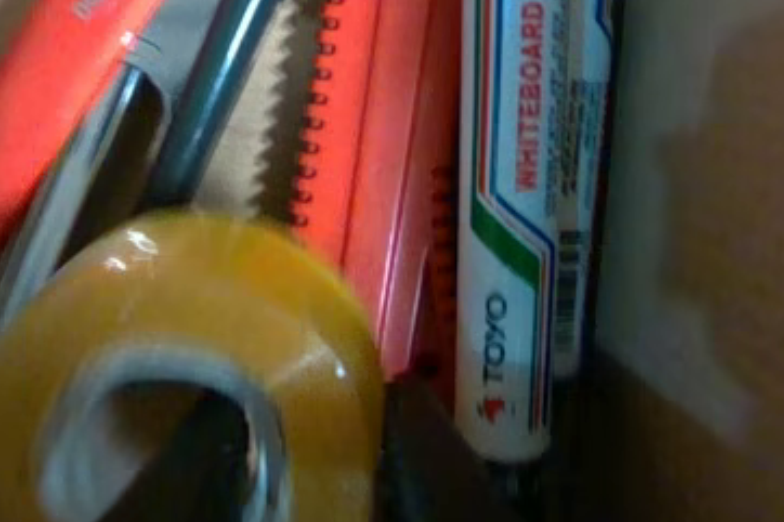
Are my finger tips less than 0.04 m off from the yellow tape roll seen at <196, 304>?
yes
